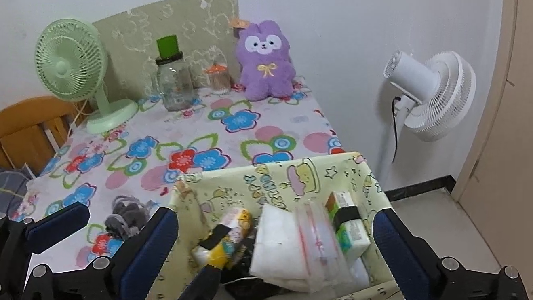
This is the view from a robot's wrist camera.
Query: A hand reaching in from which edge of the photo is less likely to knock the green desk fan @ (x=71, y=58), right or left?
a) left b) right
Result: b
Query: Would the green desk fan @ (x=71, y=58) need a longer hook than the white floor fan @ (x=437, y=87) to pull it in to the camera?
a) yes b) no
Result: b
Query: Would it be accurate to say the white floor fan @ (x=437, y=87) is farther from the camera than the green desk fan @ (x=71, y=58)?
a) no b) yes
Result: b
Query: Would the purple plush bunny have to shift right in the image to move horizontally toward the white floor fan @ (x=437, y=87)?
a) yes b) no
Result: a
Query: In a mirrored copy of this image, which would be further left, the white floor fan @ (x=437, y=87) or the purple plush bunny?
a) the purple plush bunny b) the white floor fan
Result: b
